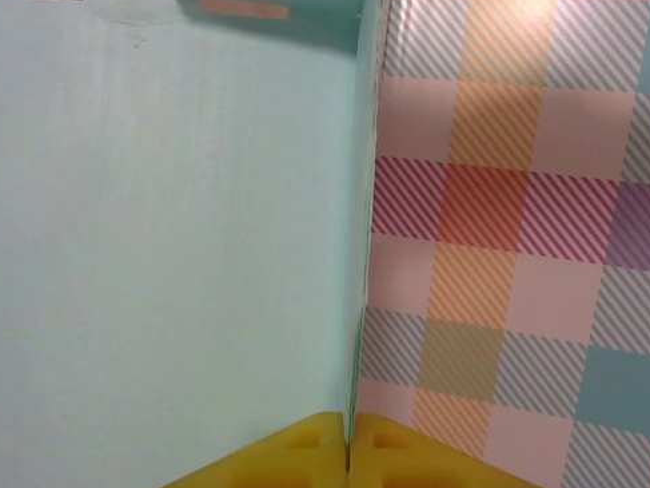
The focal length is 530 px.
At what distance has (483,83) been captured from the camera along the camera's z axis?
0.556 m

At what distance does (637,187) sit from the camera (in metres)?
0.529

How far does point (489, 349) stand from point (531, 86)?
29.0cm

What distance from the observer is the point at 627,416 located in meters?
0.557

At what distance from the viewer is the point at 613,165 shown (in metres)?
0.532

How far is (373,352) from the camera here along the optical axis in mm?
626

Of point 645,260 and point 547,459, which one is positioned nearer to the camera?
point 645,260

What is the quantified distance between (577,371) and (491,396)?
97 mm

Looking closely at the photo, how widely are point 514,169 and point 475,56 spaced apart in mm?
127

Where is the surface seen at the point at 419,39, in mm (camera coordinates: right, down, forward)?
(103, -222, 567)

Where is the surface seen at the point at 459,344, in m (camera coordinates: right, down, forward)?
(0.155, 0.115, 0.597)

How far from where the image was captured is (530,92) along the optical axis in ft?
1.788

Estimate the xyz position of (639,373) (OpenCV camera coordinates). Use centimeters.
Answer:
(33.8, 13.9, 54.9)

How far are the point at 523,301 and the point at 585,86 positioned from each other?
235mm

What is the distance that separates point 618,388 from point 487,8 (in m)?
0.430

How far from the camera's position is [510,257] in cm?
57.0

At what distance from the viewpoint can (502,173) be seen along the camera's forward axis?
1.844 feet

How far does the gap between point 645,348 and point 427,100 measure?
35.2 cm

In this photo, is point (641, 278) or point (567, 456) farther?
point (567, 456)

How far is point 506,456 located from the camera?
1.965 feet
